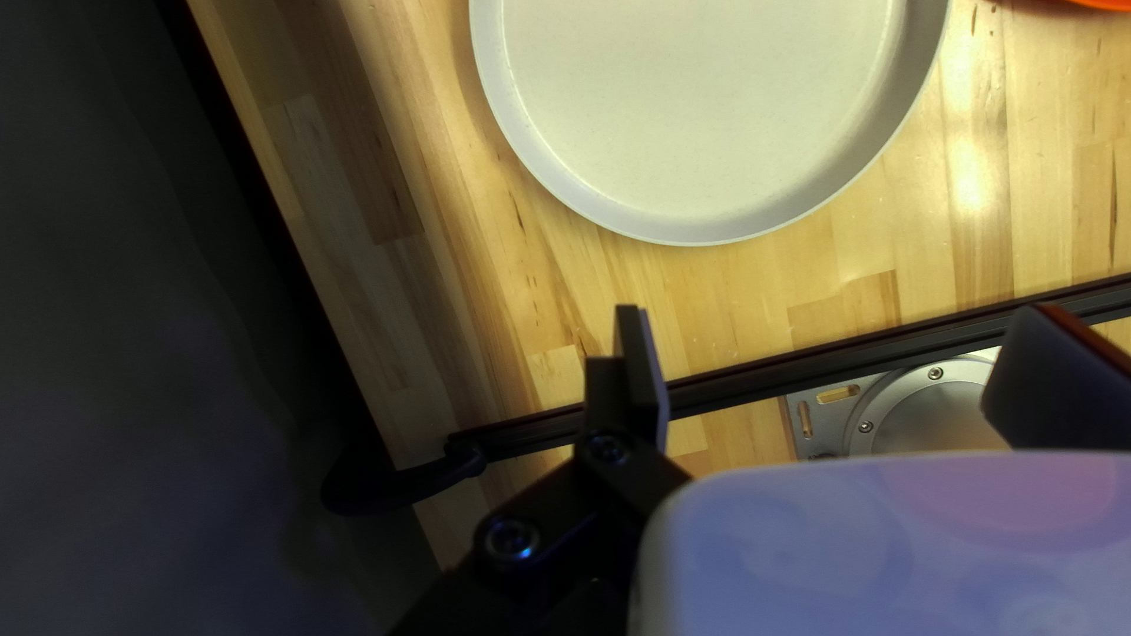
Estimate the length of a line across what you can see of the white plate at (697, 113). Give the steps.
Real span ≈ 22.4 cm
Edges: (499, 122), (901, 122)
Span in pixels = 901 - 499 = 402 px
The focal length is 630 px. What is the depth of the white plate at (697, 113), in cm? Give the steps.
Distance from the camera = focal length · real span / span in pixels = 630 · 22.4 / 402 = 35.1 cm
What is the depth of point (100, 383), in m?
0.350
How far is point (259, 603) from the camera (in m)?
0.397
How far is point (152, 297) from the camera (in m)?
0.396
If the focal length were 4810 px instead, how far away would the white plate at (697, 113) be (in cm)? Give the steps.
Distance from the camera = focal length · real span / span in pixels = 4810 · 22.4 / 402 = 268.0 cm
